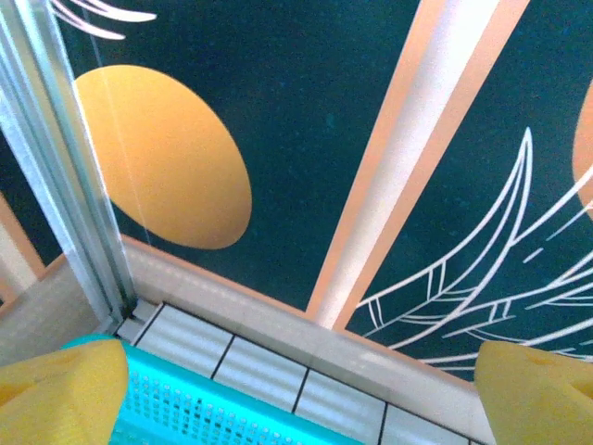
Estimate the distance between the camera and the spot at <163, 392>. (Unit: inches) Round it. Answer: ~13 inches
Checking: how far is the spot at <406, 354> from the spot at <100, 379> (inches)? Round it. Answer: ~13 inches
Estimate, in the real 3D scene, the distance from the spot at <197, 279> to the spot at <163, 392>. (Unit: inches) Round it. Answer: ~5 inches
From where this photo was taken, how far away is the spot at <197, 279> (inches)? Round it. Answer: ~16 inches
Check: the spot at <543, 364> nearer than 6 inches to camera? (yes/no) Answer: Yes
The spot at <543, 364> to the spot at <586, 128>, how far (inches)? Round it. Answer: ~6 inches
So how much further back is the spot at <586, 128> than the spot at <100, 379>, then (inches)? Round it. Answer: ~3 inches
